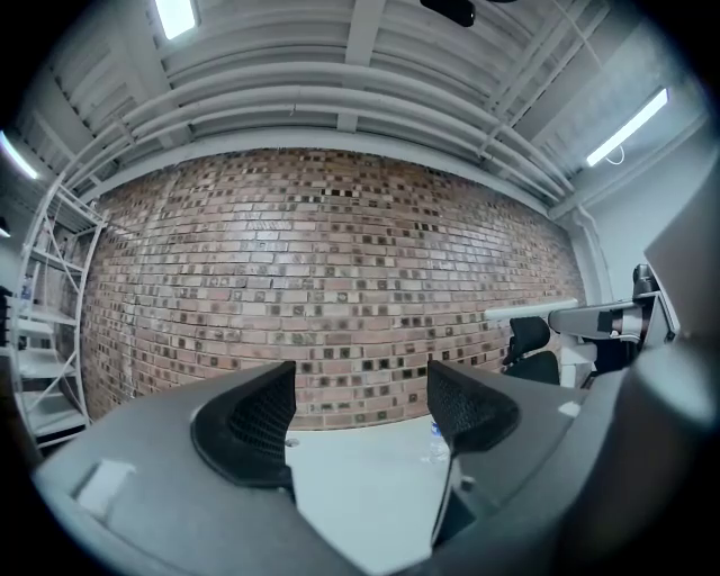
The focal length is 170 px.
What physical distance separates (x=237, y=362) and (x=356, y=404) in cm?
52.2

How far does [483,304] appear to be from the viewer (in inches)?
33.90

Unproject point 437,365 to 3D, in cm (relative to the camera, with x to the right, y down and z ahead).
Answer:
(4.0, 4.4, 8.1)

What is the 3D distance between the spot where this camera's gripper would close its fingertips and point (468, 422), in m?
0.070

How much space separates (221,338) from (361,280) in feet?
2.203

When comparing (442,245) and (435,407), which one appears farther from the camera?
(442,245)

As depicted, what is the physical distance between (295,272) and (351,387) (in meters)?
0.547

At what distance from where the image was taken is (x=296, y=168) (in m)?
0.864

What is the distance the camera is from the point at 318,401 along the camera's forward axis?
1.962ft

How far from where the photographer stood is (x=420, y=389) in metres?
0.681

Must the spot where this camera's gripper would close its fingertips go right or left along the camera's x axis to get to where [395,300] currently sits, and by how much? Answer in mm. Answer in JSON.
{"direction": "right", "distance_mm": 148}

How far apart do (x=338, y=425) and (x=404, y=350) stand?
1.430 ft

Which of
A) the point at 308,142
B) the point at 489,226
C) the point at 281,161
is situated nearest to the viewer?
the point at 281,161

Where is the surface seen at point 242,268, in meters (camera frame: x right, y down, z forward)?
(-0.538, -0.068, 0.672)

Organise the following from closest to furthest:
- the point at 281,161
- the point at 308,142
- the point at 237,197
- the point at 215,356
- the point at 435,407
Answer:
1. the point at 435,407
2. the point at 215,356
3. the point at 237,197
4. the point at 281,161
5. the point at 308,142

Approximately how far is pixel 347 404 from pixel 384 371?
209mm

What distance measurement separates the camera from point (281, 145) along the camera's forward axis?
0.893m

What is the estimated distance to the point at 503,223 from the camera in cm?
110.7

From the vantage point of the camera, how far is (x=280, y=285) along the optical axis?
0.689 metres

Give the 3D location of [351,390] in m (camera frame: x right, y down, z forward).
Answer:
(-0.042, 0.448, 0.633)

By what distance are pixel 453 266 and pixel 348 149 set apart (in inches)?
40.45

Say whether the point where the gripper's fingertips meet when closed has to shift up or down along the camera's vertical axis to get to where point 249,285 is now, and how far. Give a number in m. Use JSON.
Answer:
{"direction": "up", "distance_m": 0.045}

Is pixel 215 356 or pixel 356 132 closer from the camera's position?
pixel 215 356

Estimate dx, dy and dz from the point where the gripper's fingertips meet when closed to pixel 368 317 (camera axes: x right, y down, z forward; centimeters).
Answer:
(2.1, 9.7, 61.7)

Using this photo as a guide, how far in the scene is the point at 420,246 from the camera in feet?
2.856

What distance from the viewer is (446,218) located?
3.178ft

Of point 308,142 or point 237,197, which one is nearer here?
point 237,197
